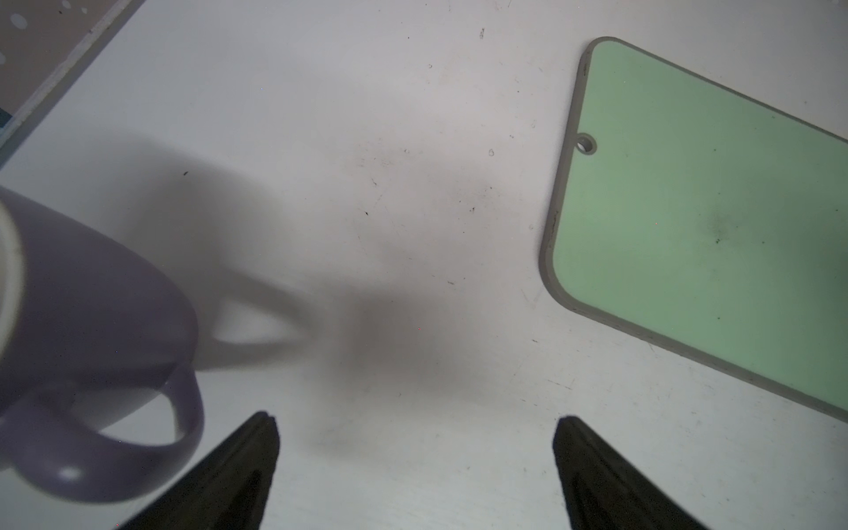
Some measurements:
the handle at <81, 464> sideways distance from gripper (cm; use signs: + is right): -7.8
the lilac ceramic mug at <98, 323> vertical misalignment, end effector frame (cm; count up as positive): 3.0
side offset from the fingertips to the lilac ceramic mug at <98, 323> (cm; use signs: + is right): -10.0
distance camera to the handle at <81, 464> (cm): 6.8
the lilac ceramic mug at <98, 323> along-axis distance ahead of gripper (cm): 1.2
